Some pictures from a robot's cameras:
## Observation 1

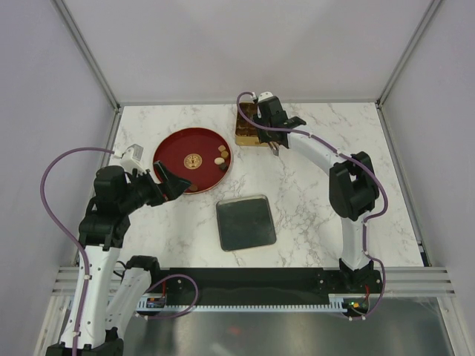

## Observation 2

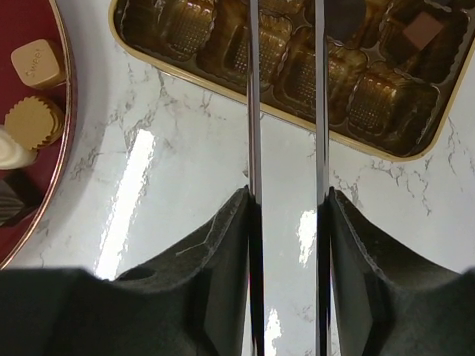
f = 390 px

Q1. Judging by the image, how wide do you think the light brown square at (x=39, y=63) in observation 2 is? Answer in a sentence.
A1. The real-world width of the light brown square at (x=39, y=63) in observation 2 is close to 0.028 metres.

